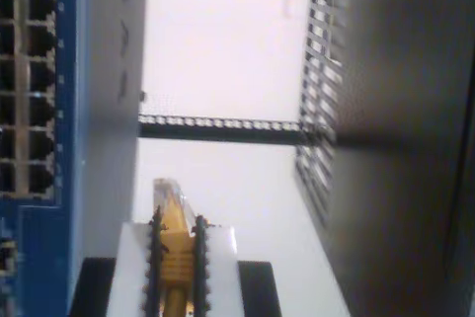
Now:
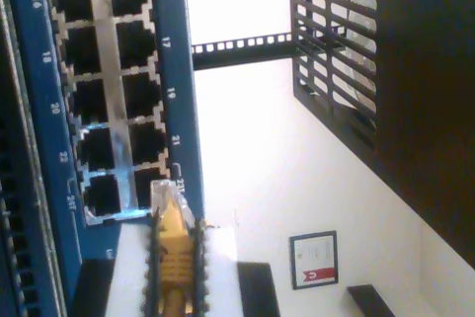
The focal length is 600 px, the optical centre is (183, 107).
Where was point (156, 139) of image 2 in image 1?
[46, 145]
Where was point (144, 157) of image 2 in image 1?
[37, 156]
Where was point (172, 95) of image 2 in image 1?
[61, 115]
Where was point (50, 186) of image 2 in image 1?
out of view
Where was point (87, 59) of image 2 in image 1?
[7, 81]
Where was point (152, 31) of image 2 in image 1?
[53, 70]
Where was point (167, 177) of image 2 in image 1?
[51, 173]
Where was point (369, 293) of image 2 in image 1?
out of view
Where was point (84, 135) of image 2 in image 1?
out of view
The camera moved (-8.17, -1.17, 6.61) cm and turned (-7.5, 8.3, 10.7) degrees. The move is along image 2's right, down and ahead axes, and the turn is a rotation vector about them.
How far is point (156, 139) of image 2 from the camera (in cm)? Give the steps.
Match in image 1: (46, 145)
Lens distortion: small
With the camera's turn undone = (46, 145) rotated by (7.5, -8.3, -10.7) degrees = (-46, 101)
Disparity in x = -46 - 156 = -202 px
Pixels from centre = -46 - 183 = -229 px
Depth = (focal length * move right - pixels from centre * move ahead) / disparity = (600 * (-8.17) - (-229) * 6.61) / (-202) = (-4902 - (-1513.69)) / (-202) = -3388.31 / (-202) = 16.8 cm
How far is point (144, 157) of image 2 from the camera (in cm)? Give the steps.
Match in image 1: (37, 156)
Lens distortion: small
With the camera's turn undone = (37, 156) rotated by (7.5, -8.3, -10.7) degrees = (-53, 114)
Disparity in x = -53 - 144 = -197 px
Pixels from centre = -53 - 183 = -236 px
Depth = (focal length * move right - pixels from centre * move ahead) / disparity = (600 * (-8.17) - (-236) * 6.61) / (-197) = (-4902 - (-1559.96)) / (-197) = -3342.04 / (-197) = 17.0 cm
